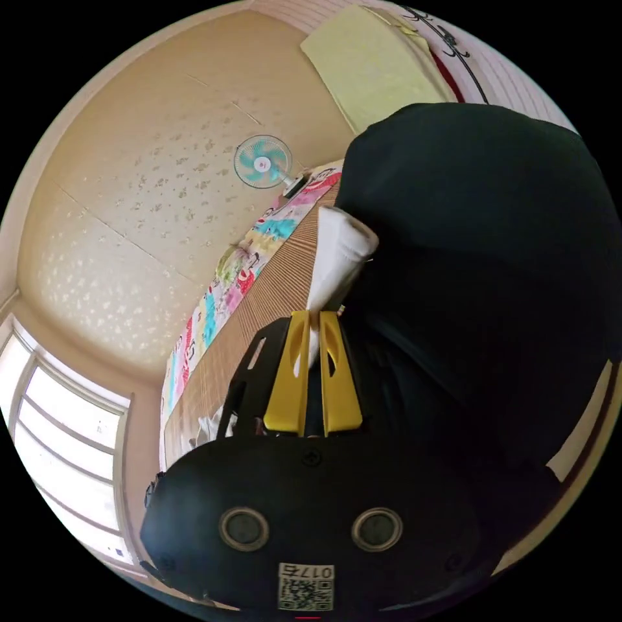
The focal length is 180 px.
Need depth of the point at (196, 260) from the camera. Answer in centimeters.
It's roughly 118.0 centimeters from the lens.
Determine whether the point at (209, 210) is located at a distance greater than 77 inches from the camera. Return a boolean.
False
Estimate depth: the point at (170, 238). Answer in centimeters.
100.9 centimeters or so.
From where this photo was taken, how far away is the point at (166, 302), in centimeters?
Estimated at 122.2 centimeters.
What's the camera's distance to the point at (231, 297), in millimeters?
About 862 millimeters.
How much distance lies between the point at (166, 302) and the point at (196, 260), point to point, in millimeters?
About 448 millimeters.
